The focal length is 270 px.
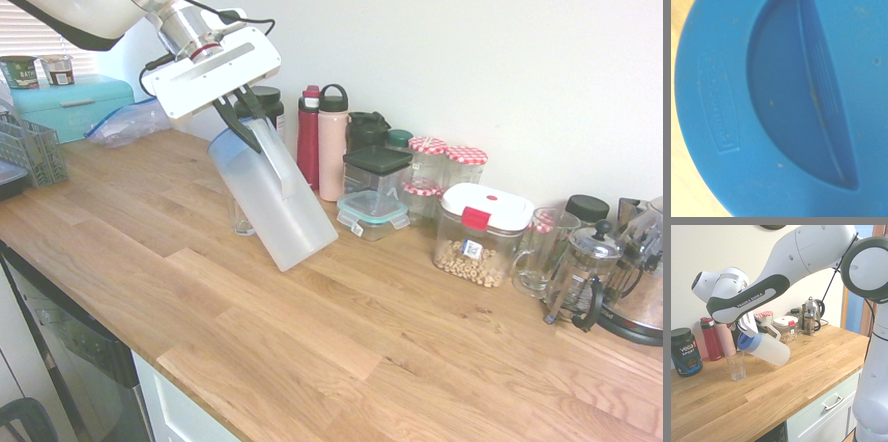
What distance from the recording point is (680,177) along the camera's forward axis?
421mm

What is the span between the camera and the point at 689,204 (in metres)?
0.459

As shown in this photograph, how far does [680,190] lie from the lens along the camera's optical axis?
436 mm

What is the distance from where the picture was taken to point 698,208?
46.9 centimetres

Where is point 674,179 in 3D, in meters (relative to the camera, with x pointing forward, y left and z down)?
(0.420, 0.155, 0.105)

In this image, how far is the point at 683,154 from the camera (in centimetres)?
40.0

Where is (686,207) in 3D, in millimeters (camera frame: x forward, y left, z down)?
(461, 151, 161)

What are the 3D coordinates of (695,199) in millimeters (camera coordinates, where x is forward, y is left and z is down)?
(457, 136, 148)

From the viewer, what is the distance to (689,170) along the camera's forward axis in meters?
0.420

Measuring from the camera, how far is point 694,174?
0.427 metres

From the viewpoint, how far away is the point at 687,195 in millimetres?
447

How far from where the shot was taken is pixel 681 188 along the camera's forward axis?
0.434m
